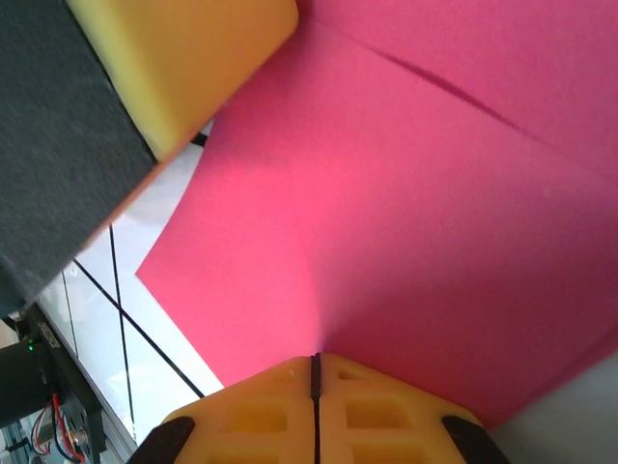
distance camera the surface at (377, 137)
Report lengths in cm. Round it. 7 cm
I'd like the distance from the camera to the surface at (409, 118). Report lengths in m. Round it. 0.07 m
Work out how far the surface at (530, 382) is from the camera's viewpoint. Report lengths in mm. 62 mm
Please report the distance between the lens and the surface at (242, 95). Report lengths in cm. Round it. 9 cm
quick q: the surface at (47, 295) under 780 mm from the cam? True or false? True
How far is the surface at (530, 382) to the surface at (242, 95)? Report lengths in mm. 85 mm
